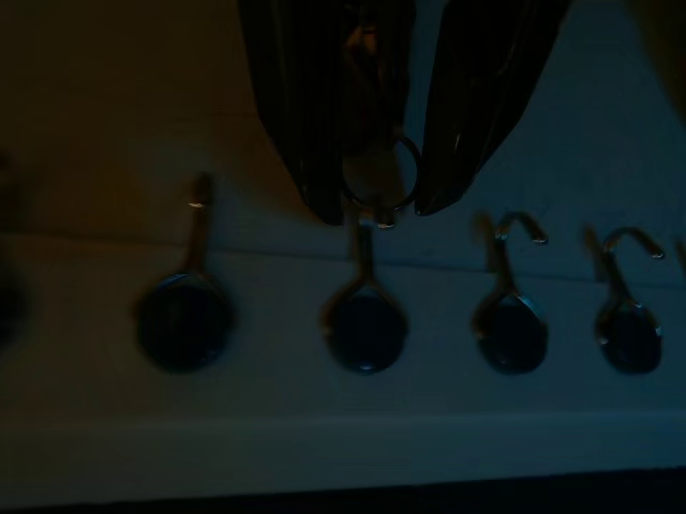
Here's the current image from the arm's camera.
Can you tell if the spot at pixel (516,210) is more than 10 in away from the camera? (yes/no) No
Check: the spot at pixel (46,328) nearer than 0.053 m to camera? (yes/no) No
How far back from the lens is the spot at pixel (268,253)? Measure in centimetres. 10 cm
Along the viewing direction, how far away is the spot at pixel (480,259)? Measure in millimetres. 120 mm
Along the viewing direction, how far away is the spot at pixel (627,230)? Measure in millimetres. 136 mm
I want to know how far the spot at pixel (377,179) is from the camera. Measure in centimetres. 11 cm
